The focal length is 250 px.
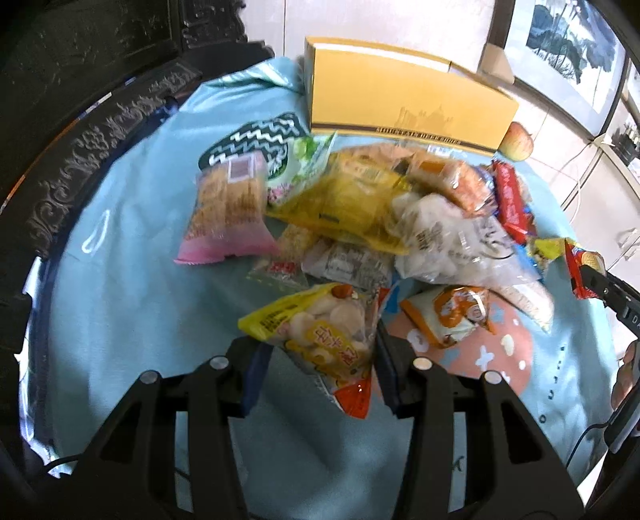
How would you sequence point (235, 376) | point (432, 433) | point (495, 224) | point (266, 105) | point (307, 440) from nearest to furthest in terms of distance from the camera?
point (432, 433)
point (235, 376)
point (307, 440)
point (495, 224)
point (266, 105)

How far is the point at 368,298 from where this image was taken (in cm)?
9.8

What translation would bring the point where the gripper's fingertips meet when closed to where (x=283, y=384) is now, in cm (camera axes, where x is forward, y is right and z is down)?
(0.4, -2.2, 4.4)

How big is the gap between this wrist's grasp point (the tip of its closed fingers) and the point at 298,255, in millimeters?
55

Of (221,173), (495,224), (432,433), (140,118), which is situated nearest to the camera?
(432,433)

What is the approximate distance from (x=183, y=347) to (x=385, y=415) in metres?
0.14

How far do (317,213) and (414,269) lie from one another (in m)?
0.06

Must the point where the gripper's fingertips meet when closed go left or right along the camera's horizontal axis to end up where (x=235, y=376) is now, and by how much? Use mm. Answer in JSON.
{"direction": "left", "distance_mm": 27}

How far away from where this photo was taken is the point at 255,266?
0.575 feet

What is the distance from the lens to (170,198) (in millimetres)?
221

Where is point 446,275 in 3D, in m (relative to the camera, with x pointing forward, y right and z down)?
(0.136, 0.078, 0.012)

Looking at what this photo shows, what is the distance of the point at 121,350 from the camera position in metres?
0.13

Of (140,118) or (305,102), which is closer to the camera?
(140,118)

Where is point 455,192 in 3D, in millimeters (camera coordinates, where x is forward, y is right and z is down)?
(169, 108, -49)

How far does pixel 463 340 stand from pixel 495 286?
4.8 centimetres

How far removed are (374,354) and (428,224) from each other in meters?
0.09

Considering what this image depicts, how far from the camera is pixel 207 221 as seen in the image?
0.556 feet

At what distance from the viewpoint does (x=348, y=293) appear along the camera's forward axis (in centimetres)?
9.4

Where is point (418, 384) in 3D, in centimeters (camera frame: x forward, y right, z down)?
(6.7, 3.2, 4.2)

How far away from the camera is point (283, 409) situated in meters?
0.13

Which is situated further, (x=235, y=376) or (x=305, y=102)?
(x=305, y=102)

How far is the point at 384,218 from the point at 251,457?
0.541 ft

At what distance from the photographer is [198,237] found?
0.17 meters

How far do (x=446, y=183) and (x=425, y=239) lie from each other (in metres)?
0.07

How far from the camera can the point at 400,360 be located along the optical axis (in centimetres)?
7.8

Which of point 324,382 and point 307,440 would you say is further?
point 307,440

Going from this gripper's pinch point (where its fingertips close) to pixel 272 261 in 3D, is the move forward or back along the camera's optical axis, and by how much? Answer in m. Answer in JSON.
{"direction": "forward", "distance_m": 0.042}
